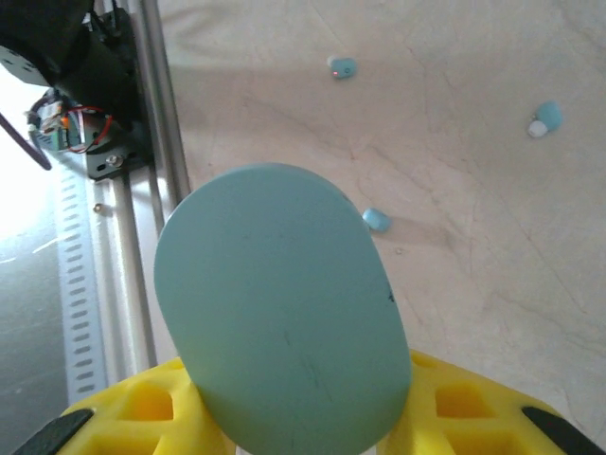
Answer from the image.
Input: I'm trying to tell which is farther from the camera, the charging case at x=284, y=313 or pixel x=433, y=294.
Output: It's pixel x=433, y=294.
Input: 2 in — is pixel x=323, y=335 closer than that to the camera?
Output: No
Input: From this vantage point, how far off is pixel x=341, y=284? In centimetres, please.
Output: That's 6 cm.
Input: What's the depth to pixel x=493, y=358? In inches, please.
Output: 10 in or so.
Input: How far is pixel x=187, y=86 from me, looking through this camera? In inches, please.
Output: Roughly 15 in from the viewpoint.
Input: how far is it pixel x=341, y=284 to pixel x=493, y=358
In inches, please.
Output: Around 10 in, point to point.
